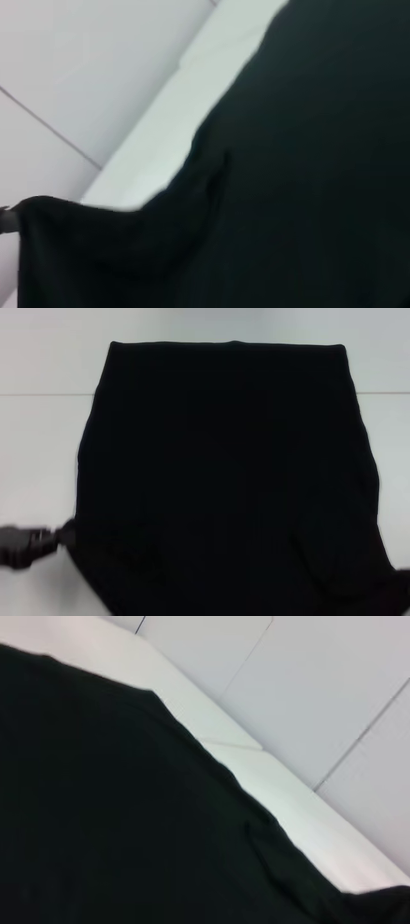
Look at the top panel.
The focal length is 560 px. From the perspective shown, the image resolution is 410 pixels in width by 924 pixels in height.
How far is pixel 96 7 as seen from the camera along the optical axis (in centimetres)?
100.6

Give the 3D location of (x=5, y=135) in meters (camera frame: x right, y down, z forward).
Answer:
(-0.319, -0.030, 0.933)

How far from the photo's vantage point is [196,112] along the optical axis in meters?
0.77

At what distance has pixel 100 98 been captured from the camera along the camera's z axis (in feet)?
3.31

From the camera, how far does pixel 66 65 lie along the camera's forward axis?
3.215 ft

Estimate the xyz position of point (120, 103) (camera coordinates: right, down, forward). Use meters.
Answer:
(-0.153, -0.090, 1.028)

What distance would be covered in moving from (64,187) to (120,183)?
0.20 meters

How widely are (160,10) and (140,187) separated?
0.45m

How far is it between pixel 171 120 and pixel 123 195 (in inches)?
5.49

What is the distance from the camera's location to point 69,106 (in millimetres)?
984

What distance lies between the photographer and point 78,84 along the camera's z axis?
0.99m

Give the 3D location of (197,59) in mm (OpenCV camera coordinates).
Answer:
(-13, -159, 947)

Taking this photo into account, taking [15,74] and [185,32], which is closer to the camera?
[15,74]

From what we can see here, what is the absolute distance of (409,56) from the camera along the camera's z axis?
1.461ft

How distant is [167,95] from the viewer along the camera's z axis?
3.100ft

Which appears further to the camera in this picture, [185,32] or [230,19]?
[185,32]

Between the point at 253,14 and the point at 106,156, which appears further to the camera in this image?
the point at 106,156

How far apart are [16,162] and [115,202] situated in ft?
0.83

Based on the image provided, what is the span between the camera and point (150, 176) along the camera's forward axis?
73.5 centimetres

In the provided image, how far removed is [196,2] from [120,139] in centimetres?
31.4

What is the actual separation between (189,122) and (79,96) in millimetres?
304
